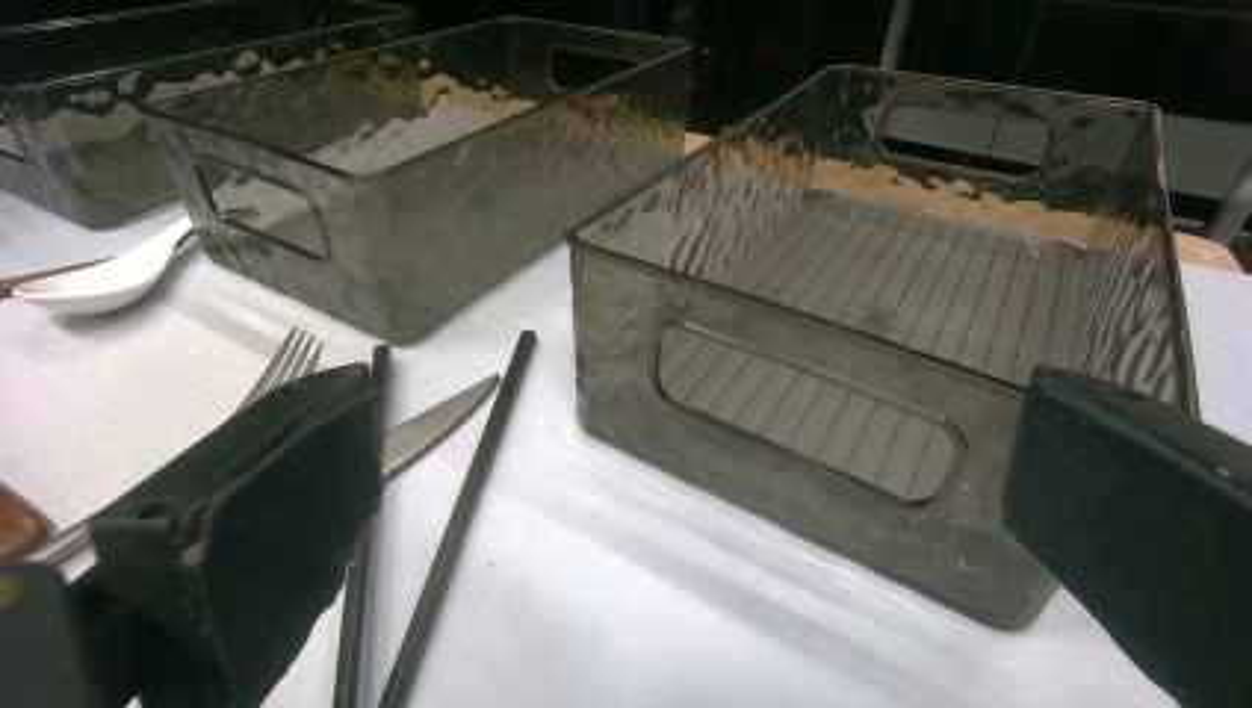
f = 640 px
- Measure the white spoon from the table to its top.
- 1.8cm.
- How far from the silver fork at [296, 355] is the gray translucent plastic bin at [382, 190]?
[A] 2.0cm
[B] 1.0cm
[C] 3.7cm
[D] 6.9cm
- [D] 6.9cm
